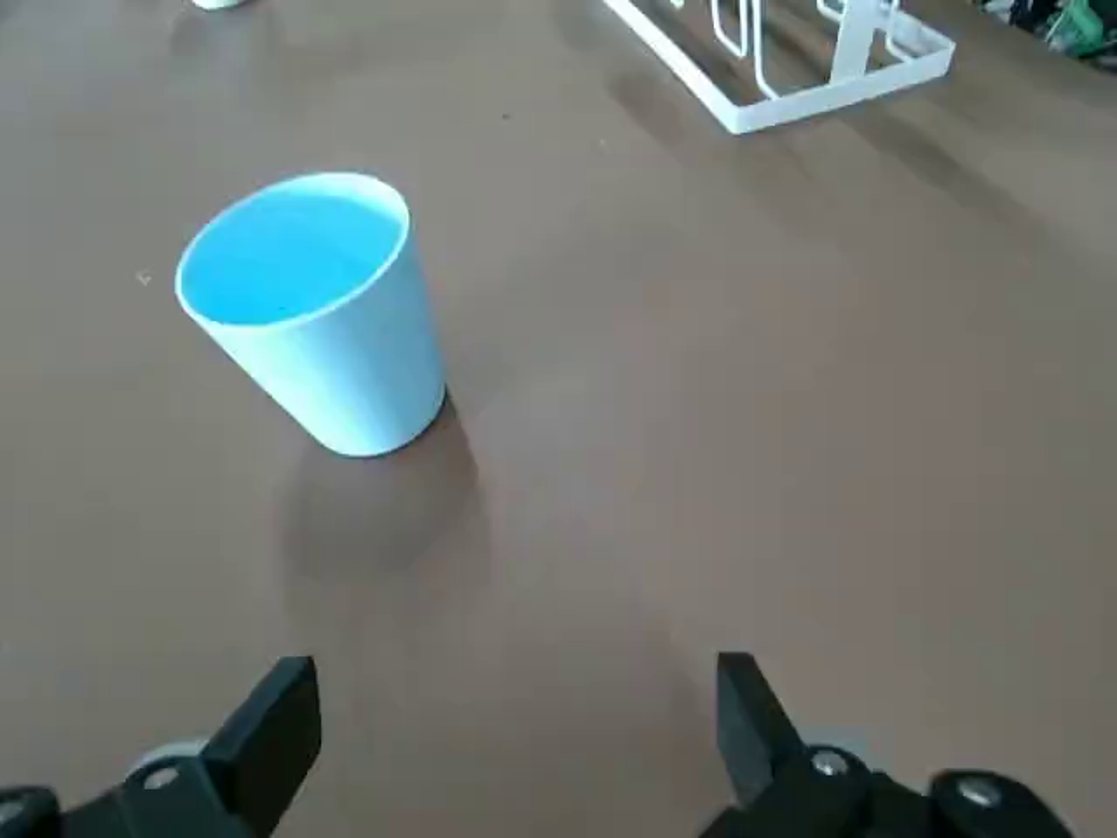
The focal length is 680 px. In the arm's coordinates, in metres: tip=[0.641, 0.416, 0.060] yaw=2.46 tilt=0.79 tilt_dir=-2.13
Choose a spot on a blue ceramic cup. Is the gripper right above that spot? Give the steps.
Blue ceramic cup: pixel (304, 283)
Where the gripper would land: (555, 719)
Offset right in the picture ≈ -0.091 m
Offset up in the picture ≈ 0.150 m
Picture right, in the arm's axes = (cos(yaw), sin(yaw)) = (cos(2.46), sin(2.46)) = (-0.777, 0.630)
Picture up, in the arm's axes = (-sin(yaw), cos(yaw)) = (-0.630, -0.777)
Move = offset right · picture right + offset up · picture up = -0.091 · (-0.777, 0.630) + 0.150 · (-0.630, -0.777) = (-0.024, -0.174) m
New position = tip + move = (0.641, 0.416) + (-0.024, -0.174) = (0.617, 0.242) m
Distance to move = √((-0.024)² + (-0.174)²) = 0.176 m
Lined up (within 0.02 m)? 0.176 ≥ 0.02, so no
